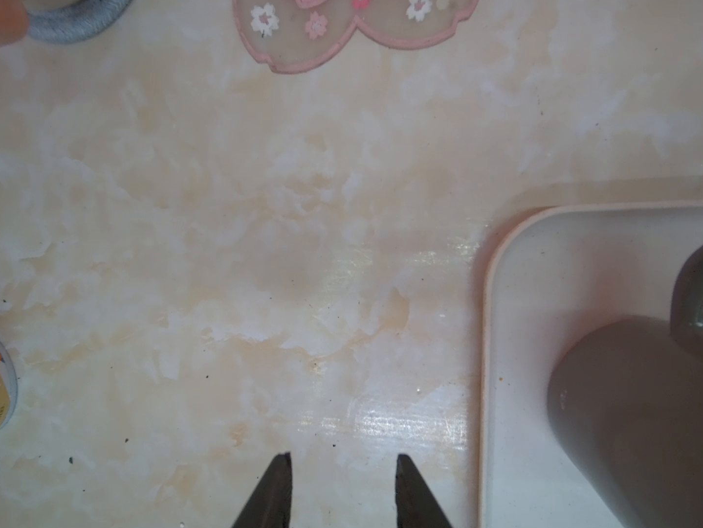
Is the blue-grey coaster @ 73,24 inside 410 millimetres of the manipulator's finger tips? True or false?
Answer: true
